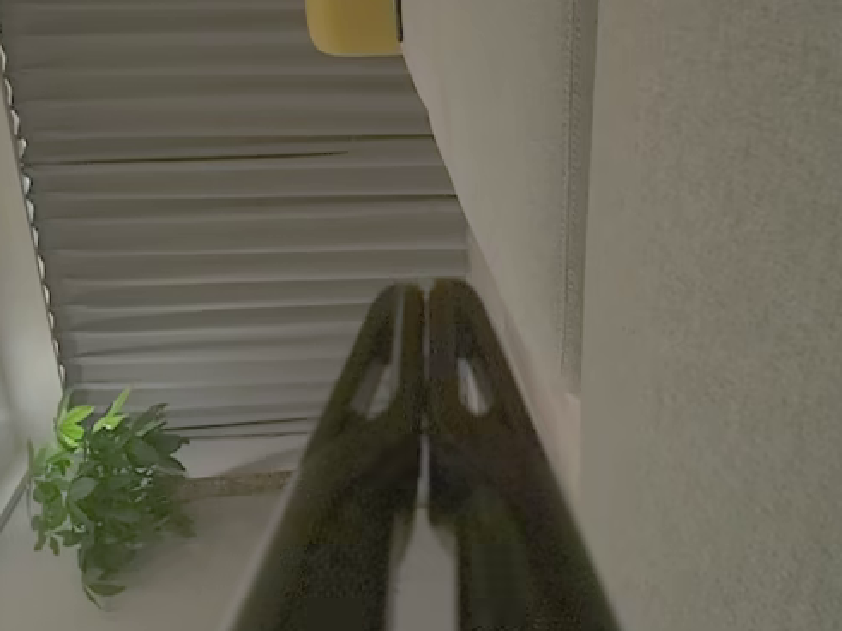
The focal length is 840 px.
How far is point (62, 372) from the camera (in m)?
4.271
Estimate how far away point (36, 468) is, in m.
3.652
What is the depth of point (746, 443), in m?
0.238
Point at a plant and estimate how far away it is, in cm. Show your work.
Pixel: (108, 475)
Endpoints: (36, 547), (176, 433)
Size in the image = √((176 − 36)² + (547 − 433)²) = 181 px
Actual size ≈ 72.3 cm
Distance = focal length × actual size / size in the image = 840 × 72.3 / 181 = 335.5 cm
